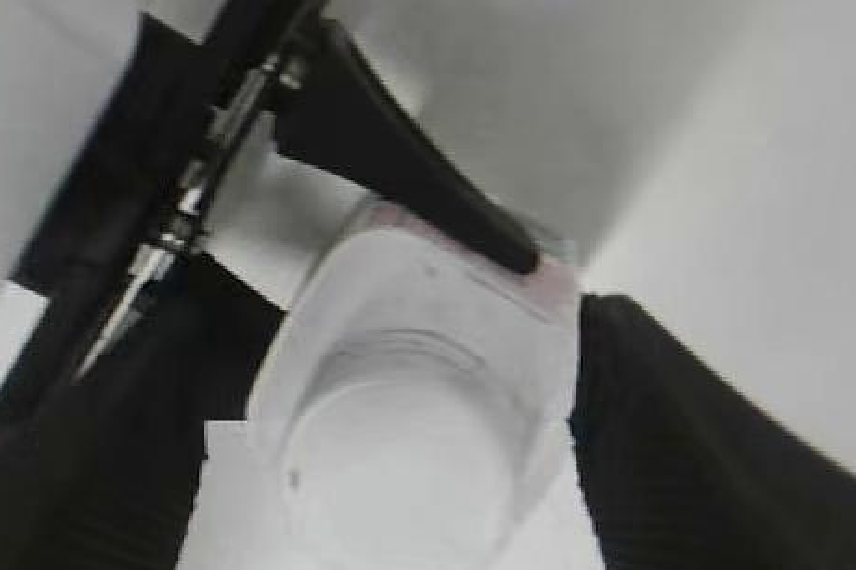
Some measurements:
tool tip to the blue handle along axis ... not in frame
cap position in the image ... column 407, row 476
